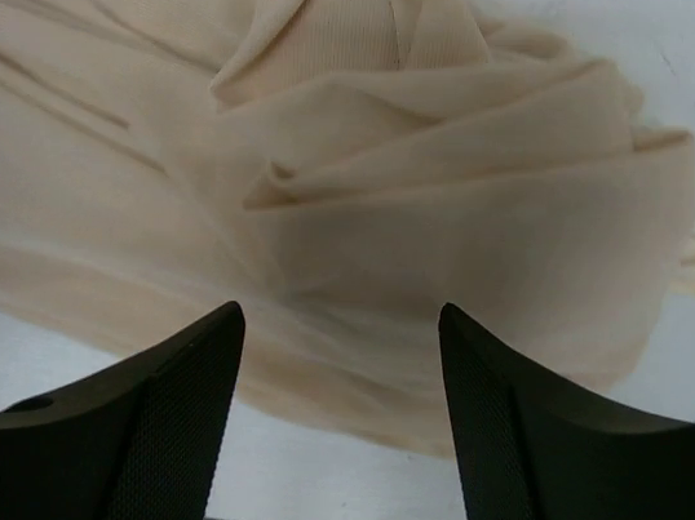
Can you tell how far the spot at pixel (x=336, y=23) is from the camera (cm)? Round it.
15 cm, roughly.
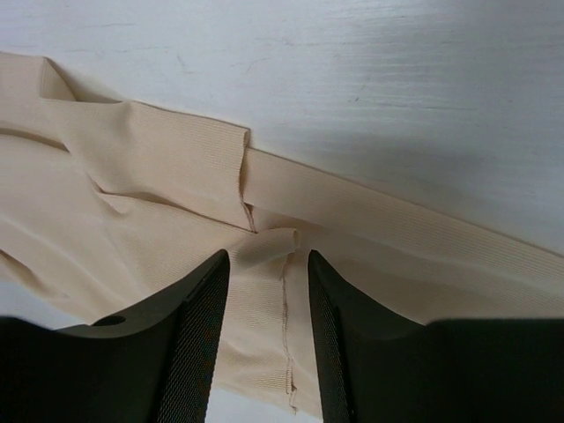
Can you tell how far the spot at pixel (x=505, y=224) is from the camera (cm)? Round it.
12 cm, roughly.
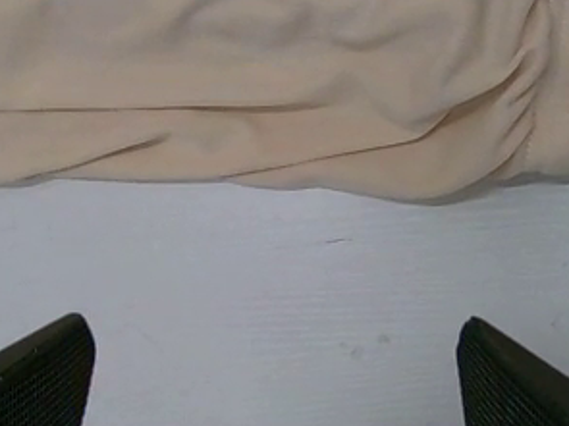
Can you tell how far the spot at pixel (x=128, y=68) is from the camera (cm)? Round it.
36 cm, roughly.
